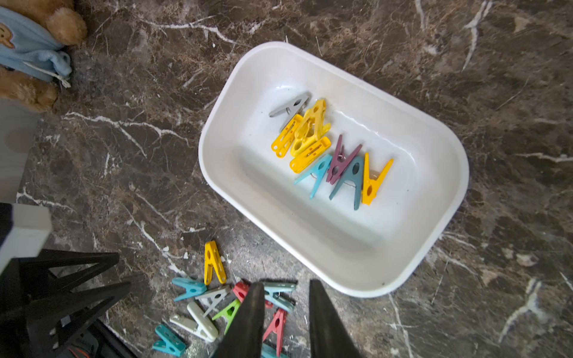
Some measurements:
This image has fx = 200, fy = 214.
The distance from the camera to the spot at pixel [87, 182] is 37.2 centimetres.
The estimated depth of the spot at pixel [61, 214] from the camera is 39.0 centimetres.
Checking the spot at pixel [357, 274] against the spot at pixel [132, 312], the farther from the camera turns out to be the spot at pixel [132, 312].
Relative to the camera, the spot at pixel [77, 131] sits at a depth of 38.3 centimetres.
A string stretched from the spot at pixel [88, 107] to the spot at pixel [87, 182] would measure 13.2 centimetres.
